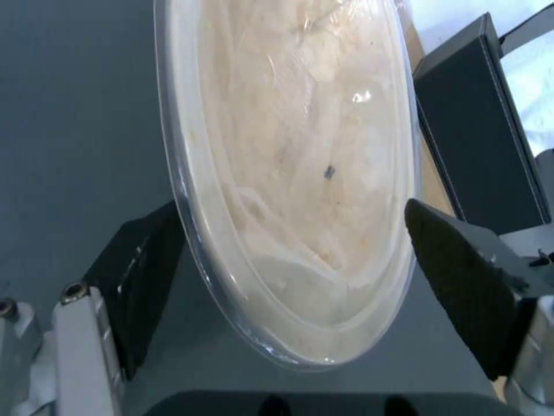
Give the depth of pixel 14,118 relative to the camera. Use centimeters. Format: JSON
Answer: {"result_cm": 10.1}
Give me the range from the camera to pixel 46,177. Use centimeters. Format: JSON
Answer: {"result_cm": 10.4}
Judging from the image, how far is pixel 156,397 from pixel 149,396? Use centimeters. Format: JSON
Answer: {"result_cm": 0.3}
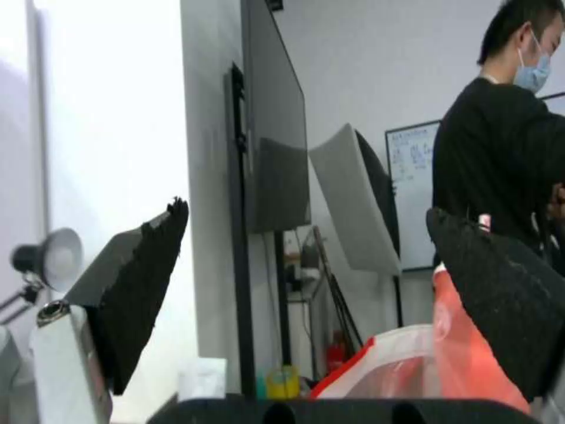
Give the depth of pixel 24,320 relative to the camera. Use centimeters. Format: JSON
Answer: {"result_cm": 89.4}
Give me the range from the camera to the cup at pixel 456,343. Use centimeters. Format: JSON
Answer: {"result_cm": 30.3}
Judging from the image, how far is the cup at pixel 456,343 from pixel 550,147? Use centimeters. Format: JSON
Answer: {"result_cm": 81.0}
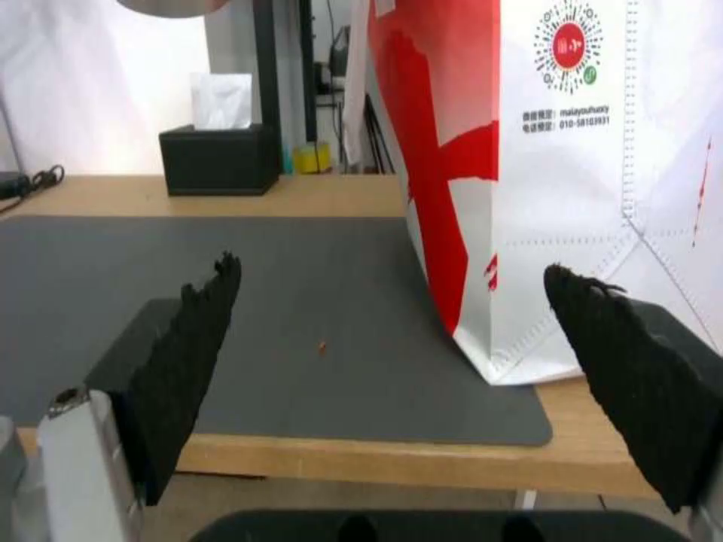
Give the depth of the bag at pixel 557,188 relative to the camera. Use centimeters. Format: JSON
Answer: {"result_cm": 25.9}
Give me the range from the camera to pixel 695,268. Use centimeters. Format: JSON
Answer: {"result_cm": 27.3}
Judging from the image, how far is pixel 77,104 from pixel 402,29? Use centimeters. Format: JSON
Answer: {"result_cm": 93.6}
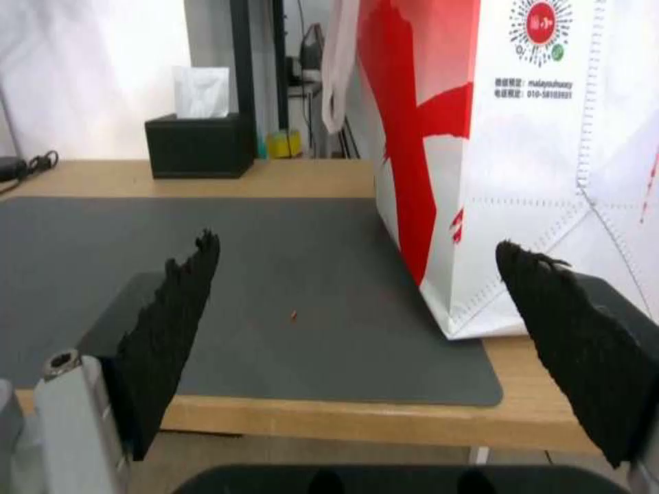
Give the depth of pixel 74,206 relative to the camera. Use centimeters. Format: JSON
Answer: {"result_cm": 59.6}
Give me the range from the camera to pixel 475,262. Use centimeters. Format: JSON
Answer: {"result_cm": 27.8}
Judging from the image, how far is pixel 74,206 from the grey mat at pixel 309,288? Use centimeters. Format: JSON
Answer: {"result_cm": 49.2}
